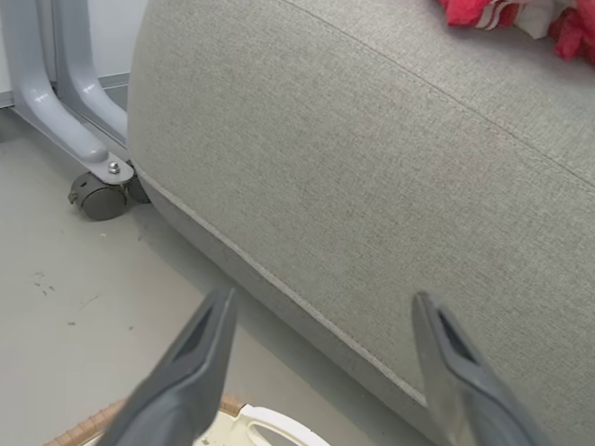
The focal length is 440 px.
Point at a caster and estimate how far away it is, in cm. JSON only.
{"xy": [99, 195], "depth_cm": 53.3}
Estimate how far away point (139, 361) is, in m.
0.45
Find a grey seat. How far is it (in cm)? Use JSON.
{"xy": [454, 150], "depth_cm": 28.8}
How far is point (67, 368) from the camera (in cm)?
41.9
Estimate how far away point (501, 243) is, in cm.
28.6
